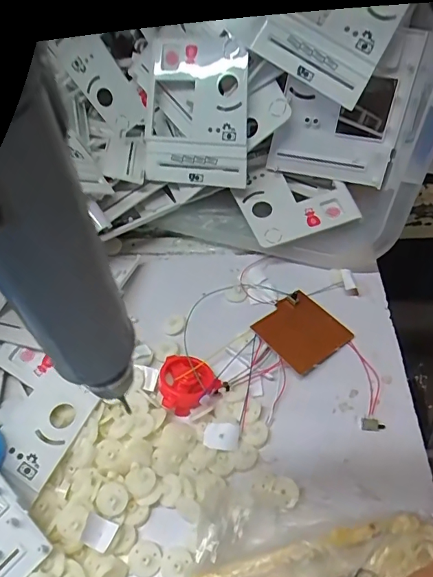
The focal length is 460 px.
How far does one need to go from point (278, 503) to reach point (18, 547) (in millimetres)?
186

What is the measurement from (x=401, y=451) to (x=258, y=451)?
115mm

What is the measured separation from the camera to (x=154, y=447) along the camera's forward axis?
380 mm

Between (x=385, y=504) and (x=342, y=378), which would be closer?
(x=385, y=504)

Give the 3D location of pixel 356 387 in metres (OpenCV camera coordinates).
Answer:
(0.124, 0.087, 0.408)

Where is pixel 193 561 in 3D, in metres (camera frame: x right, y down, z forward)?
(-0.016, 0.195, 0.329)

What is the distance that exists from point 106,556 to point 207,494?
0.275ft

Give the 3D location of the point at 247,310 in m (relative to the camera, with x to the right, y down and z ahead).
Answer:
(0.031, 0.022, 0.470)

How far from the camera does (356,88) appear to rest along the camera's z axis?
423 mm

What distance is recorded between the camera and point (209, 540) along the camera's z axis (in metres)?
0.324

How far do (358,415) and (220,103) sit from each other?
1.066 ft

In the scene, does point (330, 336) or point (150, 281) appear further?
point (150, 281)

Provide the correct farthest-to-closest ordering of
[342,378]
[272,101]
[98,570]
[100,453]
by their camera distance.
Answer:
[272,101]
[342,378]
[100,453]
[98,570]

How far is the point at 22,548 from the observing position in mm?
317

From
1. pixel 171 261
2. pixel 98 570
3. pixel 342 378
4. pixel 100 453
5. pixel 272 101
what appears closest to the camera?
pixel 98 570

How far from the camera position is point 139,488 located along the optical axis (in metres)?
0.356

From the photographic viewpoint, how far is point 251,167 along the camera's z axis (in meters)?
0.511

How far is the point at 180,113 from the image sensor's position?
49.3 cm

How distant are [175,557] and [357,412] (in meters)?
0.185

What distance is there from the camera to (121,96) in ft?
1.765

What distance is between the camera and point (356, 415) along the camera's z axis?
0.394 m

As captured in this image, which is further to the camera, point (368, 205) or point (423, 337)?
point (423, 337)

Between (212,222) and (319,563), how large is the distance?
0.346 meters
